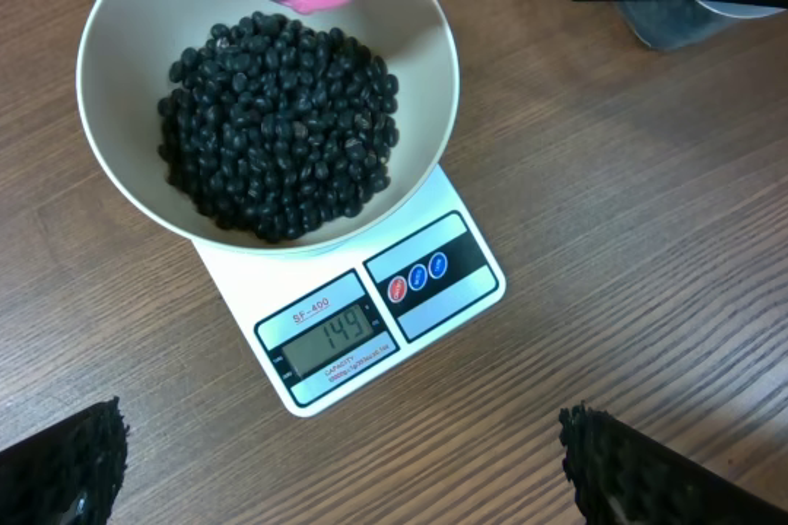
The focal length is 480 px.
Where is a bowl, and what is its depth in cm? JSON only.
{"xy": [139, 34], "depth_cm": 23.2}
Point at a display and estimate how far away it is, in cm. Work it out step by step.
Position in the image: (327, 341)
Endpoints: (290, 362), (366, 318)
Apparent size = sqrt((366 - 290)**2 + (362 - 318)**2) = 88 px
Actual size ~ 5.0 cm
Distance = focal length * actual size / apparent size = 480 * 5.0 / 88 = 27.3 cm
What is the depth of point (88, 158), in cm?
29.9
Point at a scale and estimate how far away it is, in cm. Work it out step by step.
Position in the image: (359, 304)
Endpoints: (246, 335), (467, 211)
Apparent size = sqrt((467 - 246)**2 + (335 - 211)**2) = 253 px
Actual size ~ 15.1 cm
Distance = focal length * actual size / apparent size = 480 * 15.1 / 253 = 28.6 cm
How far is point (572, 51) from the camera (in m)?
0.339
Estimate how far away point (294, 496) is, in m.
0.277
